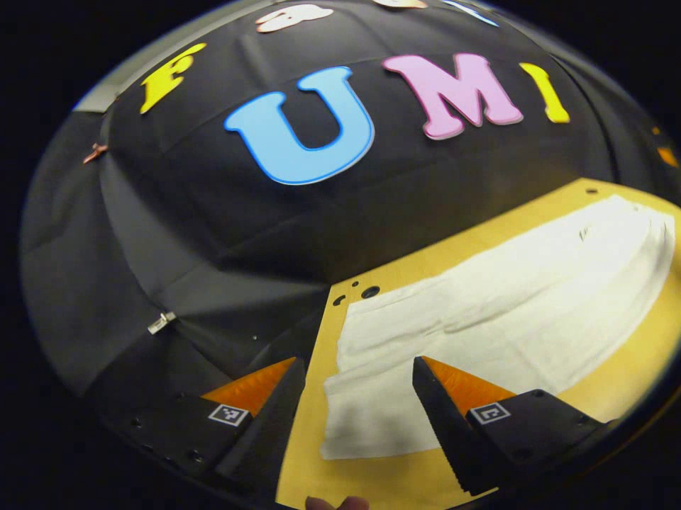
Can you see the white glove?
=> Nope.
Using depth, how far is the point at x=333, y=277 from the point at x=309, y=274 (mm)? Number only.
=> 77
